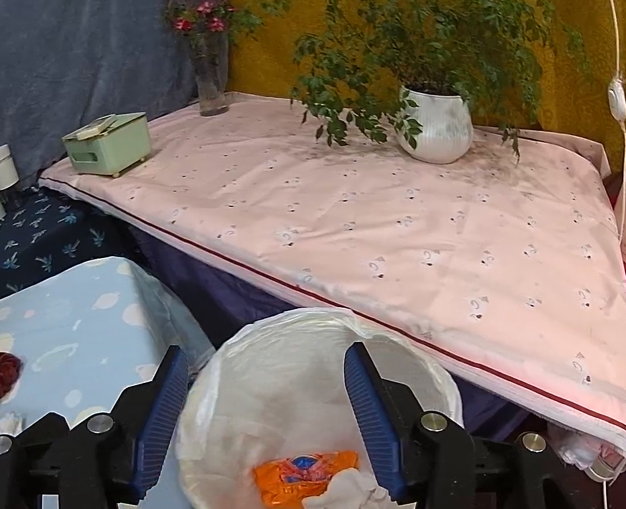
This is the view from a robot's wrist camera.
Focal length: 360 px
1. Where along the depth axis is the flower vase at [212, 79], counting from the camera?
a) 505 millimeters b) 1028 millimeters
b) 1028 millimeters
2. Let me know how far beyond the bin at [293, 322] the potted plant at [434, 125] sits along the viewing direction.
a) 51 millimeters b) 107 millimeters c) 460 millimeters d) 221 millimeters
d) 221 millimeters
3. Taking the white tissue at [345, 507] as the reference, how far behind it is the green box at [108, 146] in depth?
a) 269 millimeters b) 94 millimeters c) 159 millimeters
a) 269 millimeters
